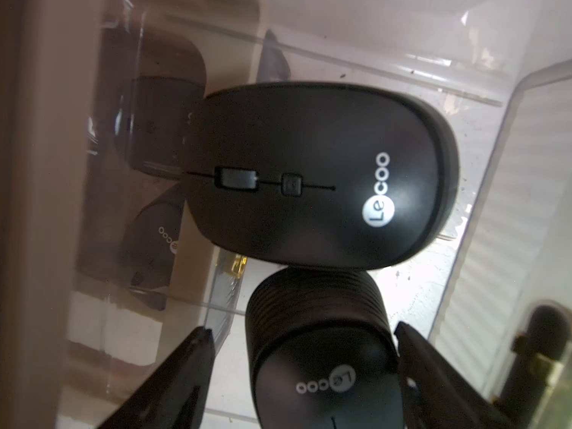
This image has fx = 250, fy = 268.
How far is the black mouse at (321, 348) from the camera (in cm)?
9.2
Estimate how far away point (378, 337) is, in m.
0.089
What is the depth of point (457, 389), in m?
0.064
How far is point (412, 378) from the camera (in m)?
0.083
